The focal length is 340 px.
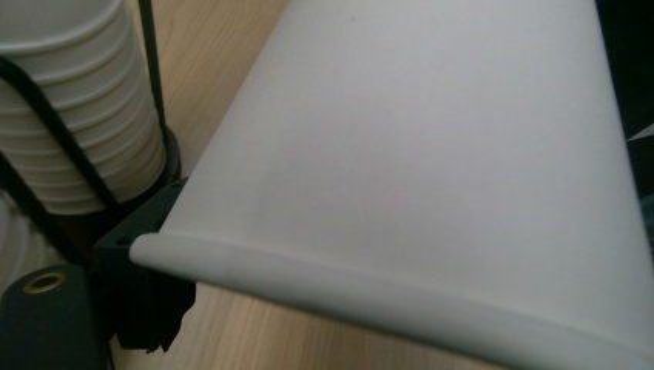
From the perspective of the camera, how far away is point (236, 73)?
0.32m

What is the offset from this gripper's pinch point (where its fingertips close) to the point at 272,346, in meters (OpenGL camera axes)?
(-0.042, -0.092, -0.082)

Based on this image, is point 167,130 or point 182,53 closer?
point 167,130

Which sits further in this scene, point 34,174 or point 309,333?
point 309,333

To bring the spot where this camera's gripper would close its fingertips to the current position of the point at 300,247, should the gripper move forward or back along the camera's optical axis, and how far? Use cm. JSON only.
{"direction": "back", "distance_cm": 5.2}

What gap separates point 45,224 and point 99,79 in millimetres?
67

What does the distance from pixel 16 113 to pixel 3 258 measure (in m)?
0.06

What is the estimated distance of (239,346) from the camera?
0.624 ft

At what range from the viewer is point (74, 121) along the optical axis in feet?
0.48

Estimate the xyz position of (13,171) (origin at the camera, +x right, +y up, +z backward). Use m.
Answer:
(-0.114, 0.005, -0.120)

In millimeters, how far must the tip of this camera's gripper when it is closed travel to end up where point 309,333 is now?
128

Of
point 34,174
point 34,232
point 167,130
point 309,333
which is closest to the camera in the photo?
point 34,232

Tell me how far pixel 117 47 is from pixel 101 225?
0.353 ft

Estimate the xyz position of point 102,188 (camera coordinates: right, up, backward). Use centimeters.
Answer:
(-12.3, -0.2, -18.2)

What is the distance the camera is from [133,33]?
0.525 ft

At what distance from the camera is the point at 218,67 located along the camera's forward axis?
0.32 metres

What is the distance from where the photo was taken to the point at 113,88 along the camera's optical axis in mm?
153

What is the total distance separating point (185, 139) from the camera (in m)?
0.26

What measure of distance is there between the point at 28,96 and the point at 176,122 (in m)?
0.15

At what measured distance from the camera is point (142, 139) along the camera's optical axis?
191 millimetres

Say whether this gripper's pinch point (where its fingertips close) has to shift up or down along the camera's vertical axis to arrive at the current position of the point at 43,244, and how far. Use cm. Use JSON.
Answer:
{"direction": "down", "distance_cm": 2.4}

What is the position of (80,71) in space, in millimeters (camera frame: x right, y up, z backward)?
(-100, 46, -135)

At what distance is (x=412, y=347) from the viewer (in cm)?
21.2

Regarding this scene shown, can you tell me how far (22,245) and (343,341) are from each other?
0.543 feet

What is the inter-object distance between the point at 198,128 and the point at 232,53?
0.355 ft

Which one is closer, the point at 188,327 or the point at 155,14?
the point at 188,327

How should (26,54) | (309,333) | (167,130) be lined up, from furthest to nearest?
1. (167,130)
2. (309,333)
3. (26,54)
